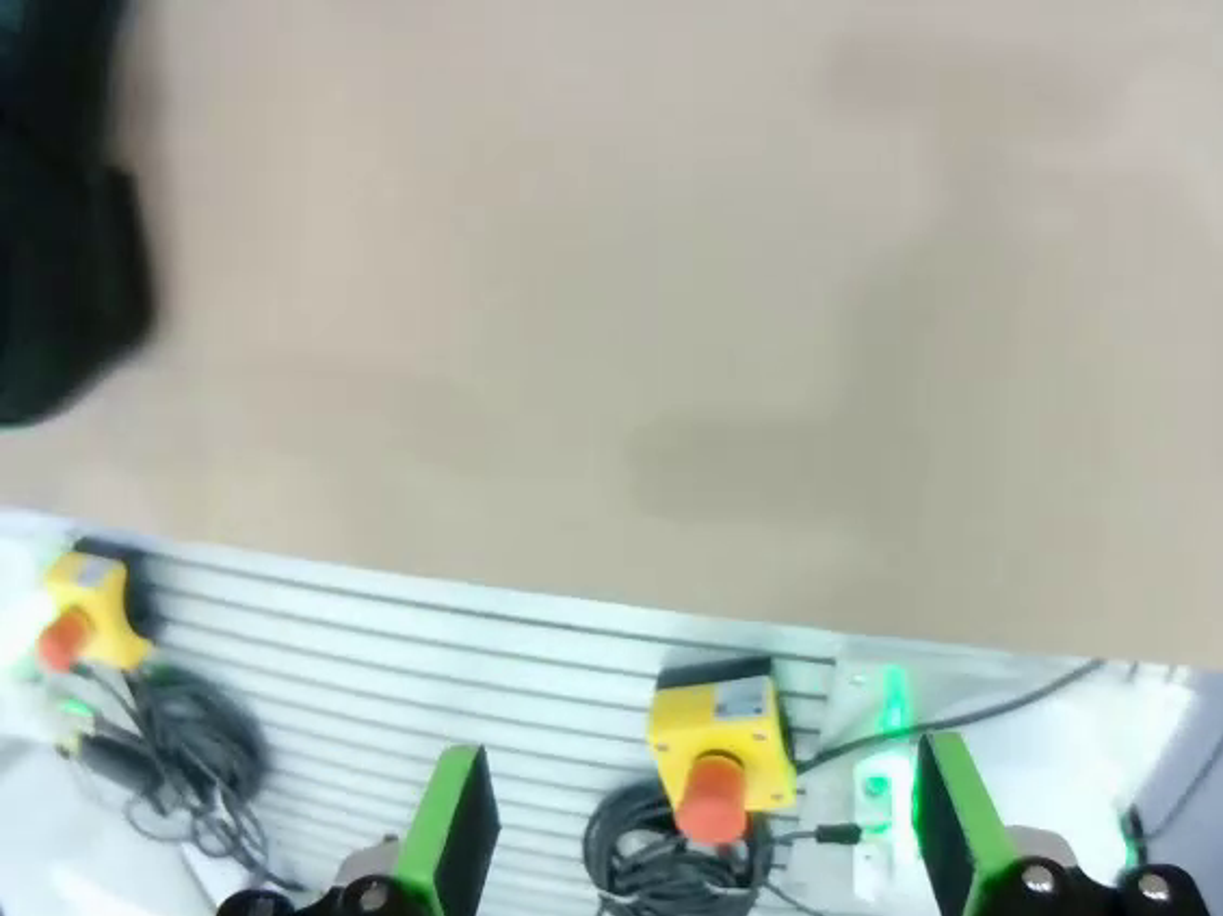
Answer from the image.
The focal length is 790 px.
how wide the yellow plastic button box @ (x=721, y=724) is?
78 mm
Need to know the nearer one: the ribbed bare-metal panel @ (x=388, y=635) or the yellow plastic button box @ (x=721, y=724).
the yellow plastic button box
